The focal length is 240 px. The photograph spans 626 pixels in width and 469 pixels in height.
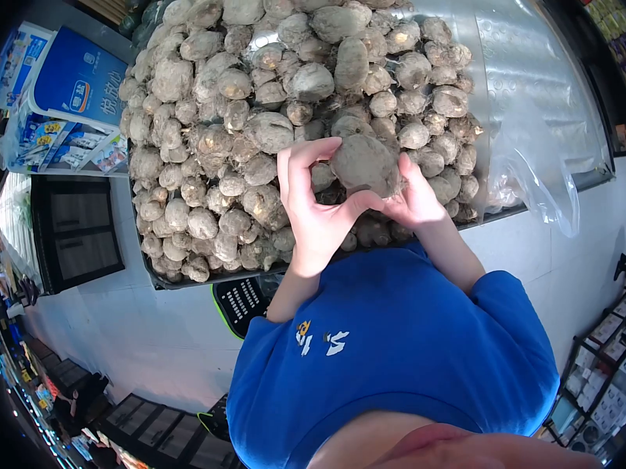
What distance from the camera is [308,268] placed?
0.851ft

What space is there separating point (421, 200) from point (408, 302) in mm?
115

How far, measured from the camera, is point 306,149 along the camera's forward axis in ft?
0.59

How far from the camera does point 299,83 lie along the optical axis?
0.885 ft

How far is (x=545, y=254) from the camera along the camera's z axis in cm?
117.5

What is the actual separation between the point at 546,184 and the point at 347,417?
557mm

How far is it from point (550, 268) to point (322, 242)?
2120 mm

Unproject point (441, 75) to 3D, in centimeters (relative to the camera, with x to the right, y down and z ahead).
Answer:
(19.5, -24.4, 27.1)

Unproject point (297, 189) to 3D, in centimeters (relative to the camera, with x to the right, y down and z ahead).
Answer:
(-1.2, -3.6, 18.8)

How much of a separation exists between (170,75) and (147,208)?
0.26 meters

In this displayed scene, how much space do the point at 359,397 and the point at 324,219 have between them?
0.17 m

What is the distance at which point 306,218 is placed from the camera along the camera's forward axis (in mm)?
206

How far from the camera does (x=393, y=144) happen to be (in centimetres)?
33.1

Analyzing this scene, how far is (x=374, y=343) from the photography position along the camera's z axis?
217 millimetres

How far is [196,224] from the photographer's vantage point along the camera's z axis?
0.40m

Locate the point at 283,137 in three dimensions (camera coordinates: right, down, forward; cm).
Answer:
(-4.1, -12.9, 29.9)

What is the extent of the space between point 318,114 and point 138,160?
0.37 m

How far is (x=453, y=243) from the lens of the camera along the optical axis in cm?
27.4
